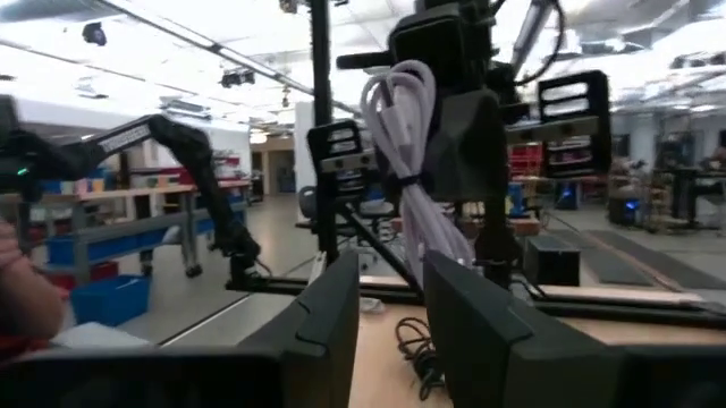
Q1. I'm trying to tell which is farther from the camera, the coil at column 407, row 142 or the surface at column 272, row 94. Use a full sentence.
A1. Comparing the surface at column 272, row 94 and the coil at column 407, row 142, the more distant object is the surface at column 272, row 94.

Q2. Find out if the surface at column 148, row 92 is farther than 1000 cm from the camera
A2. no

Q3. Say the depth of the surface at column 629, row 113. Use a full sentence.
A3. Along the camera's viewing axis, the surface at column 629, row 113 is 535.4 cm out.

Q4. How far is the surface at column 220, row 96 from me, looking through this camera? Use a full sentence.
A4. The z-distance from the camera to the surface at column 220, row 96 is 550.9 cm.

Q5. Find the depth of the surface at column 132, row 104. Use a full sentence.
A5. The surface at column 132, row 104 has a depth from the camera of 516.4 cm.

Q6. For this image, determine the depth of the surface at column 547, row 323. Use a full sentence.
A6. In camera coordinates, the surface at column 547, row 323 has a depth of 6.5 cm.

